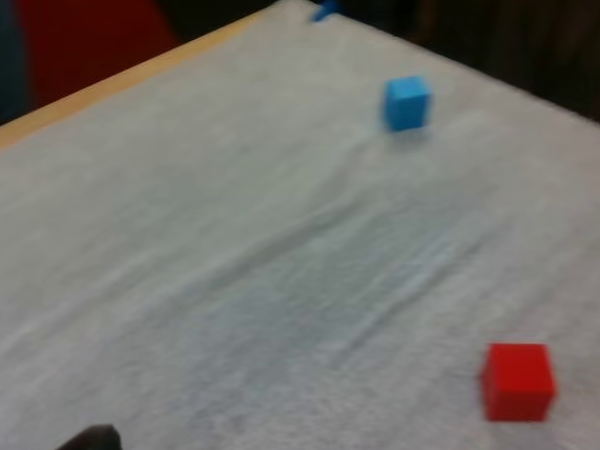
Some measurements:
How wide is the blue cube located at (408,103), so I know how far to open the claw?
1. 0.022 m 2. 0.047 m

2. 0.047 m

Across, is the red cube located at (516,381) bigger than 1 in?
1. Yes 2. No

1. Yes

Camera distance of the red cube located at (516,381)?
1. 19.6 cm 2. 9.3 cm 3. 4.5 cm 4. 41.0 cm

4. 41.0 cm

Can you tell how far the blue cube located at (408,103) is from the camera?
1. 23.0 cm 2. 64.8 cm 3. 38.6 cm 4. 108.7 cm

2. 64.8 cm

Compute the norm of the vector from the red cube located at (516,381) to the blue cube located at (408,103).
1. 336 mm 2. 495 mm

1. 336 mm

